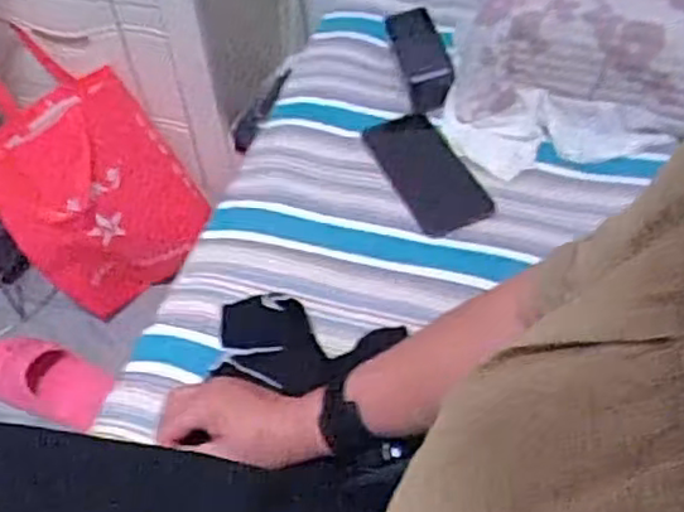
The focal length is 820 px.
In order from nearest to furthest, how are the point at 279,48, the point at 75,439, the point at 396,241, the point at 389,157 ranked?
the point at 75,439 → the point at 396,241 → the point at 389,157 → the point at 279,48

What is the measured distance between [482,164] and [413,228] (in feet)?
0.428

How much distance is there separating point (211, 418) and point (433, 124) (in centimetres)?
45.3

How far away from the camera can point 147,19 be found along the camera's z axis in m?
1.265

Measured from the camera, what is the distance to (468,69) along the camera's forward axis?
0.905 m

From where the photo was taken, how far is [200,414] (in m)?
0.607

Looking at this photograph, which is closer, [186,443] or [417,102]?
[186,443]

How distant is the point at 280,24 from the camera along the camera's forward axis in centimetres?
157.4

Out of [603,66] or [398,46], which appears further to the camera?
[398,46]

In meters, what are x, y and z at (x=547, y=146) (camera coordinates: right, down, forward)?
(0.224, -0.119, 0.892)

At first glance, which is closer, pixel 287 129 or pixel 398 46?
pixel 287 129

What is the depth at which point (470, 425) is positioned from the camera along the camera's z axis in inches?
11.19

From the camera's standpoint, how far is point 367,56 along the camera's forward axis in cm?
100.0

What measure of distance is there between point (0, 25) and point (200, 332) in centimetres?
81.4

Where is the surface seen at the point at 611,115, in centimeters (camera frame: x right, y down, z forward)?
(30.1, -15.7, 91.1)

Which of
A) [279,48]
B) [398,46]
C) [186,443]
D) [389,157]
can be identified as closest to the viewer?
[186,443]

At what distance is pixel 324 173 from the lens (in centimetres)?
85.3

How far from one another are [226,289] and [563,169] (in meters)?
0.385

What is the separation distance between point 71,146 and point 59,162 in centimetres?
2.7

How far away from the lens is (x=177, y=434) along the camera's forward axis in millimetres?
608

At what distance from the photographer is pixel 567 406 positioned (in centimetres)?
25.8

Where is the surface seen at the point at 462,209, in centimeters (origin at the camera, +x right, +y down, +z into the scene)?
(12.2, -4.7, 82.8)

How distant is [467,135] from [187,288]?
1.148 ft
